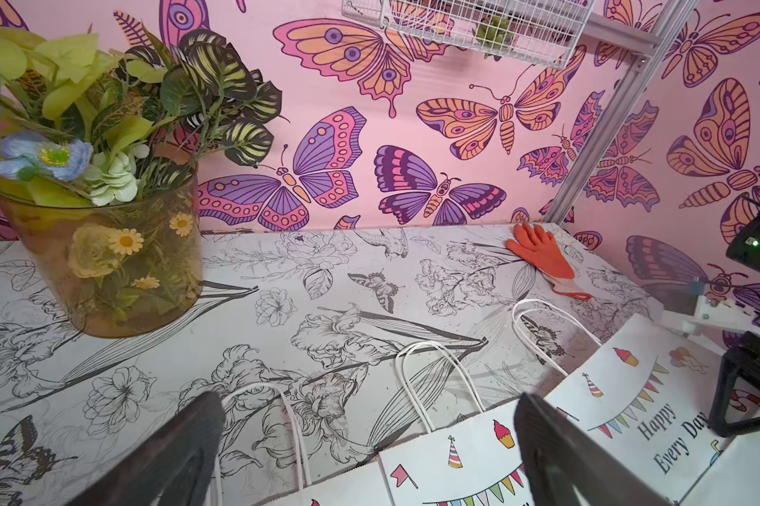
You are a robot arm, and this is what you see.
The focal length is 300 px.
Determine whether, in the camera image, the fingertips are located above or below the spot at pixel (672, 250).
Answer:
Below.
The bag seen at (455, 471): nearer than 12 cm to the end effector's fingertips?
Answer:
No.
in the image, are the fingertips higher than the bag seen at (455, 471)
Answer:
Yes.
